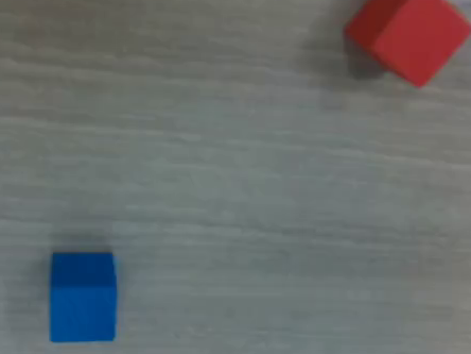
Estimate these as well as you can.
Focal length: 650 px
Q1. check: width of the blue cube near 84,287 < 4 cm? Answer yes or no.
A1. yes

